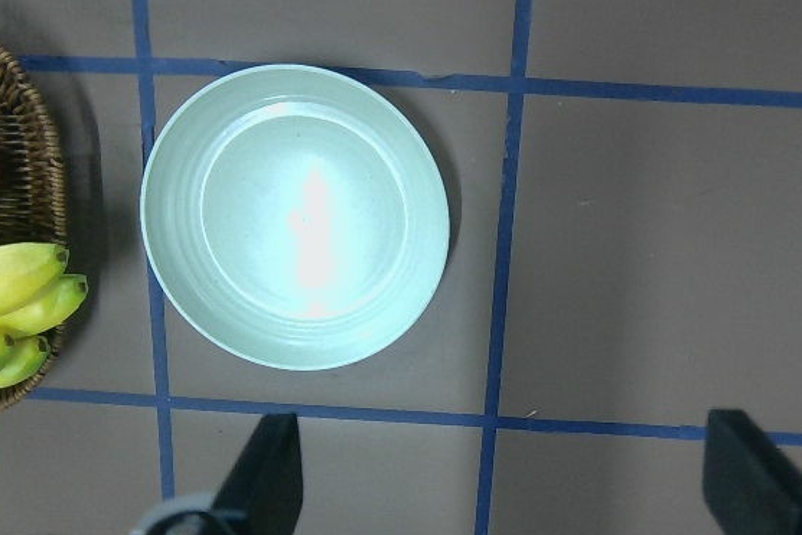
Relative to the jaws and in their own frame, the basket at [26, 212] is 0.30 m left, 0.01 m up and 0.29 m forward.
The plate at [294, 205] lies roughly 0.32 m from the fingertips.
